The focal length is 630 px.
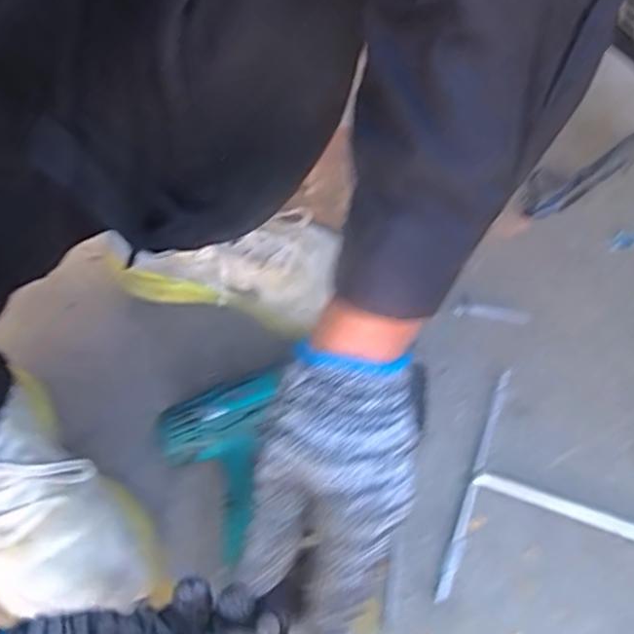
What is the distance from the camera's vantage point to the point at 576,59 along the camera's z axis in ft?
0.826

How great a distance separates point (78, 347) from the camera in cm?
63.8

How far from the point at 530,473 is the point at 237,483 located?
0.233m

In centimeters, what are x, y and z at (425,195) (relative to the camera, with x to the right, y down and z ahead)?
(4.9, -5.5, 27.9)

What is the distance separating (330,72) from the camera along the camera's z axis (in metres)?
0.396

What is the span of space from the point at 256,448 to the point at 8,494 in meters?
0.173

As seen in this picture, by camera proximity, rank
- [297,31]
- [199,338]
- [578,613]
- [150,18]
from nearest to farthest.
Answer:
[150,18] → [297,31] → [578,613] → [199,338]

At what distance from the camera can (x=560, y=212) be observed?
629 mm

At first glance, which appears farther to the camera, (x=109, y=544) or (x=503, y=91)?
(x=109, y=544)

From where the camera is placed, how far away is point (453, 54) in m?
0.253

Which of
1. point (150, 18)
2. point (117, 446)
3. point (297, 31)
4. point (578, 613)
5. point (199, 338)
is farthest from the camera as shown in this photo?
point (199, 338)

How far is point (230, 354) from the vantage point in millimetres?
649

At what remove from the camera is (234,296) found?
1.905ft

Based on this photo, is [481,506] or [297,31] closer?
[297,31]

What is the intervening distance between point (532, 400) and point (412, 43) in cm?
36.1

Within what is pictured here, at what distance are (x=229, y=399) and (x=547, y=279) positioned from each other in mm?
325

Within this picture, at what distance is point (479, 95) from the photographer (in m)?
0.261

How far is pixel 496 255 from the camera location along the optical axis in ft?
2.046

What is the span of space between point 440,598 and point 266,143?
1.156 ft

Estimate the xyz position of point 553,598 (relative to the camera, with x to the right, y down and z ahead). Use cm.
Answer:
(17.6, 20.9, 45.5)

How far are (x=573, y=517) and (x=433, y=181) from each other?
13.01 inches

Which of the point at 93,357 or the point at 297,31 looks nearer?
the point at 297,31

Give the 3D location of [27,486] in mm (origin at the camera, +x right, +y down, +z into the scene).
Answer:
(-201, 119, 471)
